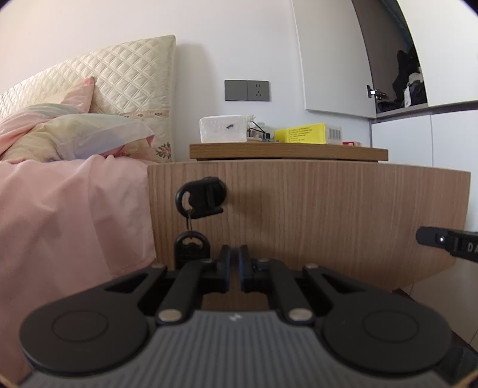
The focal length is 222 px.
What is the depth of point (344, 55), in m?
0.75
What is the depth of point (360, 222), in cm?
17.3
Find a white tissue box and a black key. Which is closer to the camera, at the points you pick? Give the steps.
White tissue box: pixel (222, 130), depth ≈ 41.6 cm
Black key: pixel (206, 194), depth ≈ 14.1 cm
Compare the depths: 14.1 < 41.6
Closer: black key
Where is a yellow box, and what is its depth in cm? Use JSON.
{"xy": [300, 132], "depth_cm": 43.3}
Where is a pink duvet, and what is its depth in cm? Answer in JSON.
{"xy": [75, 209], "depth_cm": 17.1}
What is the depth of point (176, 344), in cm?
4.6
